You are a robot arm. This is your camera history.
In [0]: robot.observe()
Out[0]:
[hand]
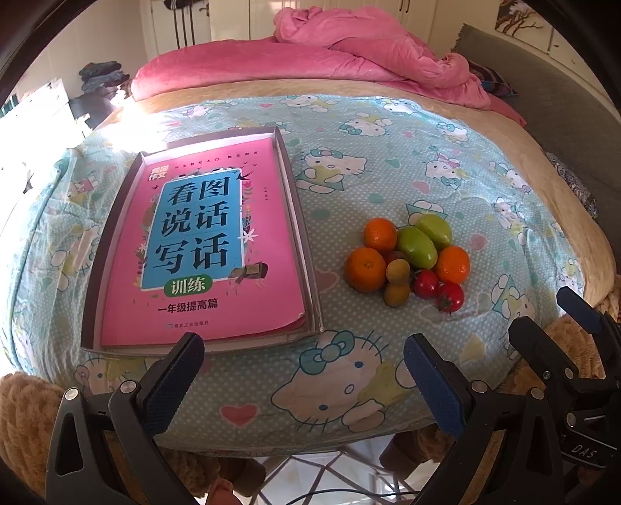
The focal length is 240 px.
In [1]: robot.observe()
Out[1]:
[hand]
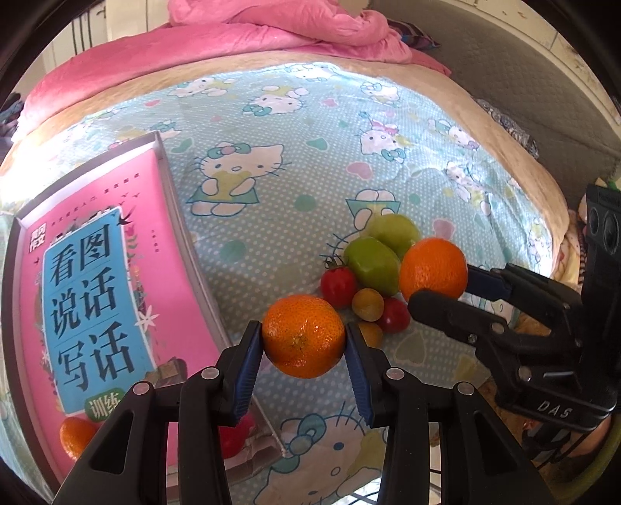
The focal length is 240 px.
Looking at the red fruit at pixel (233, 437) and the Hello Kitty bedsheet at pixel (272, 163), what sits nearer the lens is the red fruit.
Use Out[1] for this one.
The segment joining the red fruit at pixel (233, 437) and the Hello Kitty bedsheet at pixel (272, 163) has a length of 9.6 inches.
